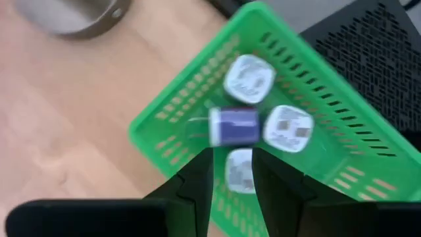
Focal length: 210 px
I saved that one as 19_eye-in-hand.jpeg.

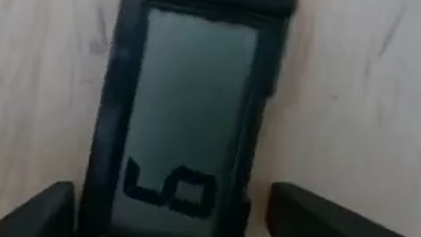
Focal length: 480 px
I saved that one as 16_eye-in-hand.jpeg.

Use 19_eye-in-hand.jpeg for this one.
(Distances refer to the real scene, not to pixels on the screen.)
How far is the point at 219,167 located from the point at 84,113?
It comes to 12.7cm.

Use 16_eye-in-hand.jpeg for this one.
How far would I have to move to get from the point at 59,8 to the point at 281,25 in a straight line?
I'd say 4.4cm.

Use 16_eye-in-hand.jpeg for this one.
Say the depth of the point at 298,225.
9.6cm, roughly.

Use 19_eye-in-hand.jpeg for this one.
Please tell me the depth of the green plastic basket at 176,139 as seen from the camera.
Estimated at 17.0cm.

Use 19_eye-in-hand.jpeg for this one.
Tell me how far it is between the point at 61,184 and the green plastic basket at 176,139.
I'd say 11.2cm.

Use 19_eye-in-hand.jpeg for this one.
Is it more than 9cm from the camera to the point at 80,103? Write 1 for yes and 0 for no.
1

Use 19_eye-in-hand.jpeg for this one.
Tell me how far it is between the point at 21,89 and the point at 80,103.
Best guess: 5.5cm.

